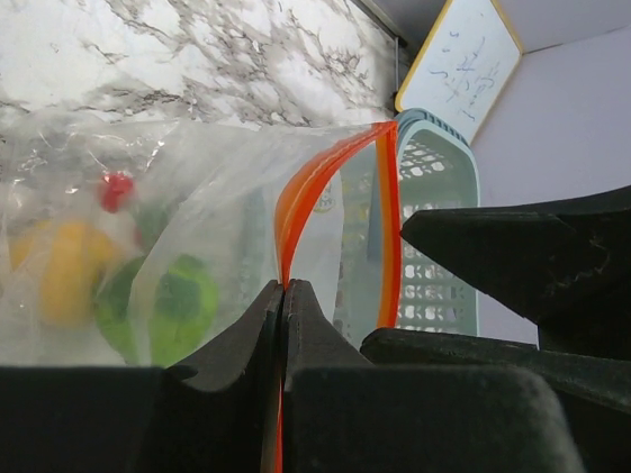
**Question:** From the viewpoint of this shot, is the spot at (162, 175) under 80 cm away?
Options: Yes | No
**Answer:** Yes

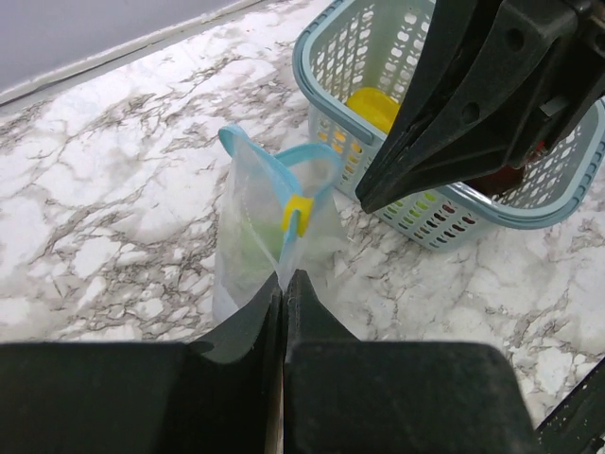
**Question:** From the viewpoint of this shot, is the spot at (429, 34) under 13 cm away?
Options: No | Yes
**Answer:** No

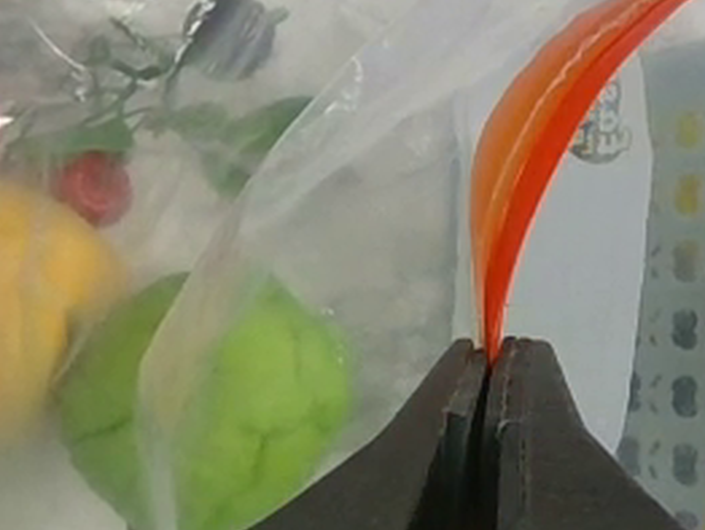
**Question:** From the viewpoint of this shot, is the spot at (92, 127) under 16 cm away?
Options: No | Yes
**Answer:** No

